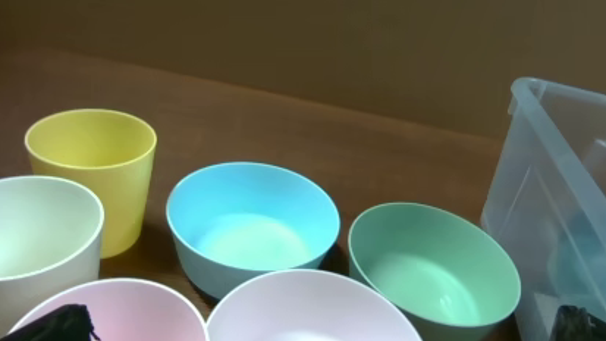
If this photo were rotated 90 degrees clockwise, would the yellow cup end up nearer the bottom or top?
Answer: top
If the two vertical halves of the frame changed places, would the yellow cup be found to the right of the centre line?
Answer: yes
